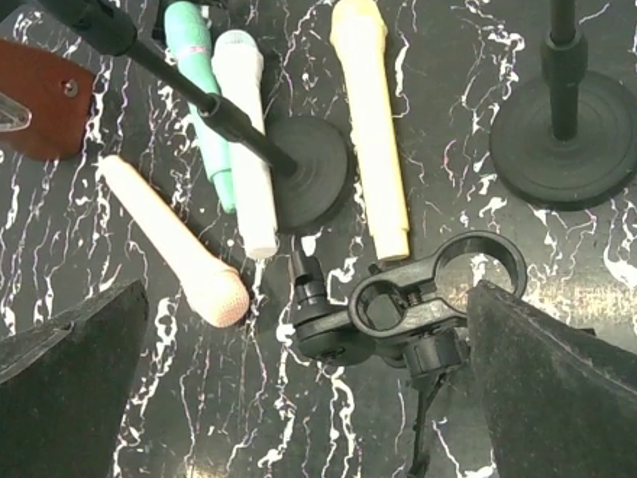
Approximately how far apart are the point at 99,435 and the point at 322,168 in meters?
0.387

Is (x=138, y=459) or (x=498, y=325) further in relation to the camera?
(x=138, y=459)

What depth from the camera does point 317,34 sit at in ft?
1.787

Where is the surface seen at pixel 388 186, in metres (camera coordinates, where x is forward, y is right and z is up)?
(0.448, 0.055, 0.042)

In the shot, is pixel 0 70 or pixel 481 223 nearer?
pixel 481 223

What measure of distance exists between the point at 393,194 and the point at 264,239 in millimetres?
108

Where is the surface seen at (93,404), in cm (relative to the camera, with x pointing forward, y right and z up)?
(11.6, -4.6, -3.4)

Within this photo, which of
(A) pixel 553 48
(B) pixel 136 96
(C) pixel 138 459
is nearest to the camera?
(A) pixel 553 48

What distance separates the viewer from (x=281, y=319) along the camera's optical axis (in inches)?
19.34

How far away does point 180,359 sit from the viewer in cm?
52.2

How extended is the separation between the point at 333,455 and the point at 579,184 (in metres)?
0.275

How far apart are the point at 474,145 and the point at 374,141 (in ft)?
0.266

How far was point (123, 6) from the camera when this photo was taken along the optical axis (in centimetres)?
66.7

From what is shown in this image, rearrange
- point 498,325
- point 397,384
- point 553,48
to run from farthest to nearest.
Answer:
point 397,384 > point 553,48 > point 498,325

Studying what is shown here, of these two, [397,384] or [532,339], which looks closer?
[532,339]

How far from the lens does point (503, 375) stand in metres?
0.122

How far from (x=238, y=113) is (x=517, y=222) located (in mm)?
224

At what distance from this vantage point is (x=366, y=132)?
46.3cm

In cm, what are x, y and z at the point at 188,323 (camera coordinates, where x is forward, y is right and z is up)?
(52.7, -12.0, -7.8)

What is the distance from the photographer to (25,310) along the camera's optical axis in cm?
61.4

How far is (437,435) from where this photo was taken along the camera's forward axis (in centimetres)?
42.1

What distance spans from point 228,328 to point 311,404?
0.104m

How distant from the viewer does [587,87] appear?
419 millimetres
